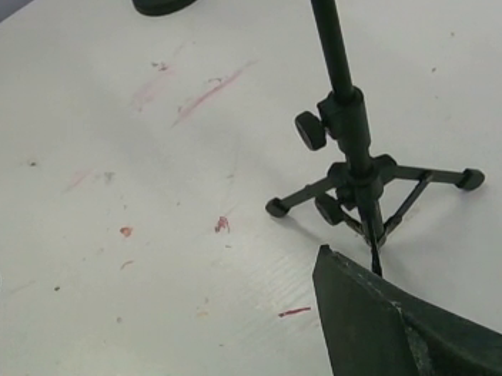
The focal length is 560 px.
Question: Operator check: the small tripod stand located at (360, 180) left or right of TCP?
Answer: right

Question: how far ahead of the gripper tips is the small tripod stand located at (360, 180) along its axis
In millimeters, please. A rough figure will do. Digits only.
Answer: 141

